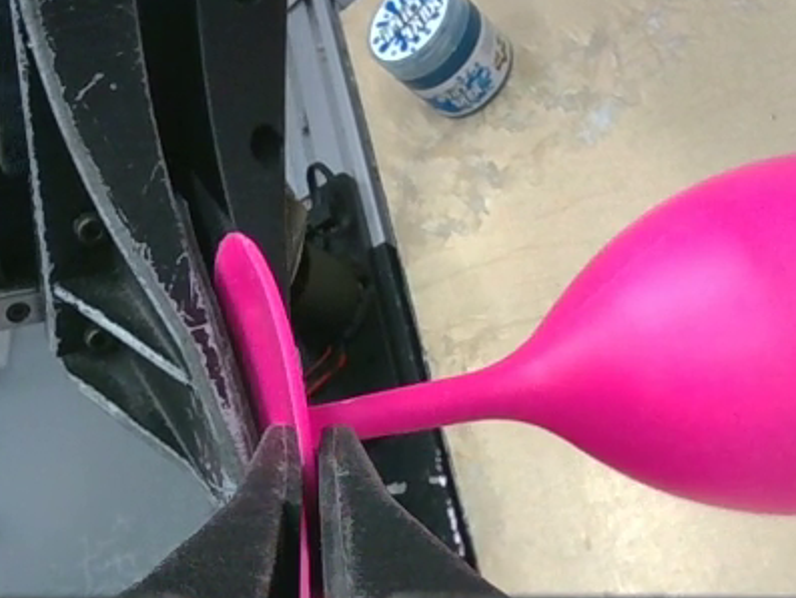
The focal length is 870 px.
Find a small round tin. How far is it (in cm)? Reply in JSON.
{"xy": [440, 45], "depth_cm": 51.4}
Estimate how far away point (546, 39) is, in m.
0.542
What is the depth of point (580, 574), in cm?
43.2
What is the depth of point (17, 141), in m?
0.184
